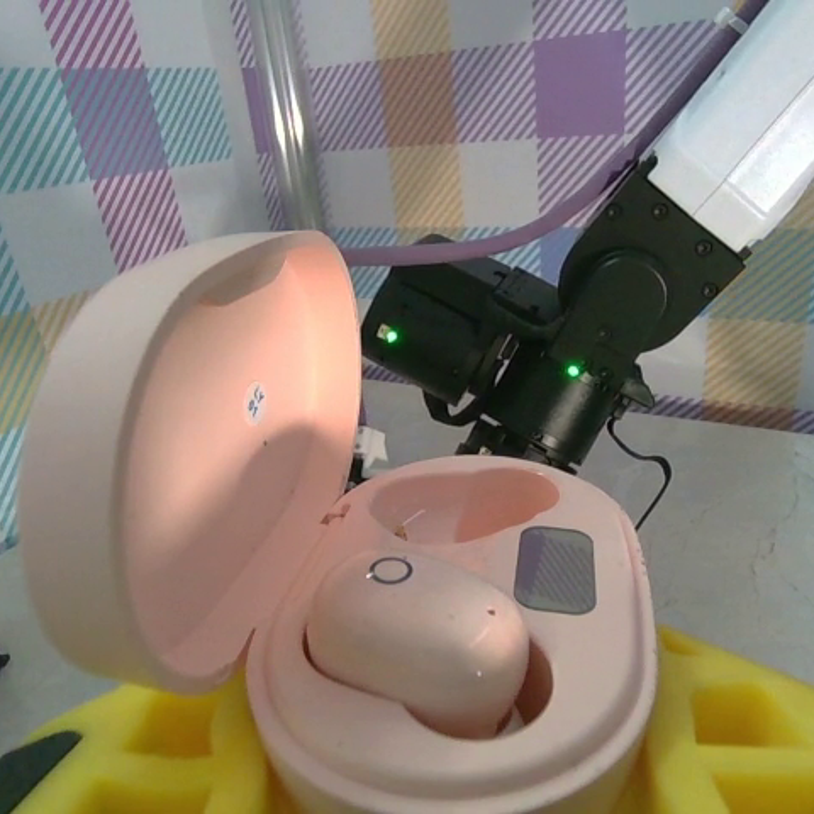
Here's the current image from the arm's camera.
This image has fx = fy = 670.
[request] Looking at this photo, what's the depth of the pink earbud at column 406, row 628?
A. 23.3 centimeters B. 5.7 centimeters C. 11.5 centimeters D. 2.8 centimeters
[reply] B
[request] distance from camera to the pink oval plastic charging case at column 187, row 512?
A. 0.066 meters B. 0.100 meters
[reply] A
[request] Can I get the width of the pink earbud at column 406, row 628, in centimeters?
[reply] 1.3 centimeters
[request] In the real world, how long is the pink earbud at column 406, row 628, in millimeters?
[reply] 20 millimeters
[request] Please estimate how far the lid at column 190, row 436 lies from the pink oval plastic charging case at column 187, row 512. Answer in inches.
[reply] 0.3 inches
